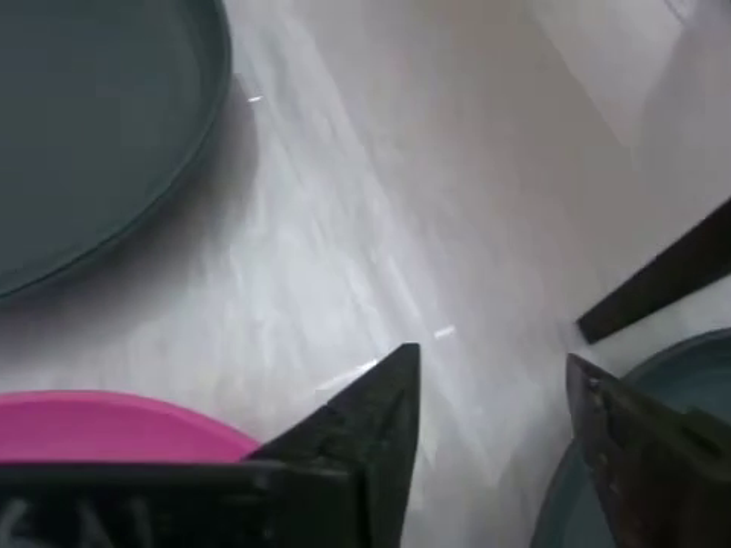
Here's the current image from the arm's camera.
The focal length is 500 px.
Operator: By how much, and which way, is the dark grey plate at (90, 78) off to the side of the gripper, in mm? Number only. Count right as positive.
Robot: -144
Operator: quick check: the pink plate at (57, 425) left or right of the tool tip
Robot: left
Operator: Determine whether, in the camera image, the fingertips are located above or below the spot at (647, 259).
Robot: below
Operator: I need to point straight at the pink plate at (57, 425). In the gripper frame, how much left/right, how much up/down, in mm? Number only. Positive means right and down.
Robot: (-110, 25)
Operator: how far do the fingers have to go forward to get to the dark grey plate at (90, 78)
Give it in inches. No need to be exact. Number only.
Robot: 4
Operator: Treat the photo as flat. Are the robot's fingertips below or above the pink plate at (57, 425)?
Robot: above
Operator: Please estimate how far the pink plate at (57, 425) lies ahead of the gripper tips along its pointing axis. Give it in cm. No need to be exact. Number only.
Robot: 1
